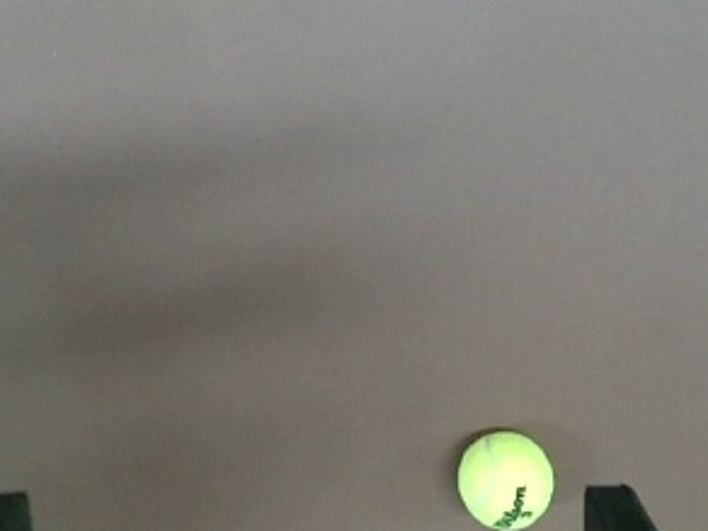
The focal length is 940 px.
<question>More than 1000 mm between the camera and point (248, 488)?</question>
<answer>No</answer>
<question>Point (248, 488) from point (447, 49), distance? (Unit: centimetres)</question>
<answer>37 cm</answer>
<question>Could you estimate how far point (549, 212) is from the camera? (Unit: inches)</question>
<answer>26 in</answer>
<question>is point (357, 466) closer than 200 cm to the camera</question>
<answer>Yes</answer>
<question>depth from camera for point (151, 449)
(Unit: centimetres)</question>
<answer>73 cm</answer>
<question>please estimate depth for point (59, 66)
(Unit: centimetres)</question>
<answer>65 cm</answer>
